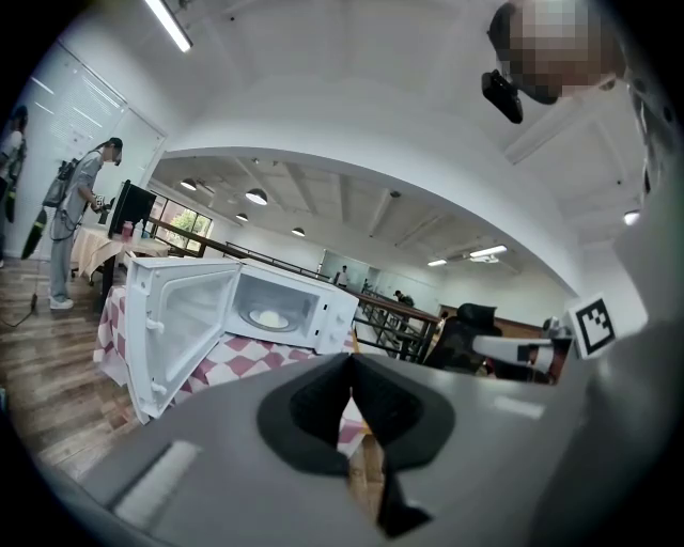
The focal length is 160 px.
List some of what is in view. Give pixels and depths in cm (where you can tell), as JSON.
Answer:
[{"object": "dish", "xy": [268, 317], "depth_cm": 58.2}, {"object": "microwave", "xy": [332, 315], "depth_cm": 58.5}, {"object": "person", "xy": [70, 209]}]

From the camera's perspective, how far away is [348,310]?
1.948 ft

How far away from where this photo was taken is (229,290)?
416 mm

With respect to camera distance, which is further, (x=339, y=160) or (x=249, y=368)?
(x=339, y=160)

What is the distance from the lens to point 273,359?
447 mm

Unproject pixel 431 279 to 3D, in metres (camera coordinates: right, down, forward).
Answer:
(2.918, 0.208, 5.035)

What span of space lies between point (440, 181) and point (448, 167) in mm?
257

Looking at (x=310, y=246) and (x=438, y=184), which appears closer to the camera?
(x=438, y=184)

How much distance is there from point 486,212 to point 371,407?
86.37 inches

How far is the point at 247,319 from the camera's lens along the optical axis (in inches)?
20.53

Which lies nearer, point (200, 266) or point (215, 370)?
point (200, 266)

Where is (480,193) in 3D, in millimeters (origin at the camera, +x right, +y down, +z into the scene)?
(1554, -910, 1407)

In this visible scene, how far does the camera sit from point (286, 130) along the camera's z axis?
4.801 ft

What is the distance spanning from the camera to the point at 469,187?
141.1 cm

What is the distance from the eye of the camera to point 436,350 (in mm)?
1148

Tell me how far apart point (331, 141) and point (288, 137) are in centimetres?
52.2

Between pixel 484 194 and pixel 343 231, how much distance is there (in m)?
3.991

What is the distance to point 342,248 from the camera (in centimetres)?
498.3
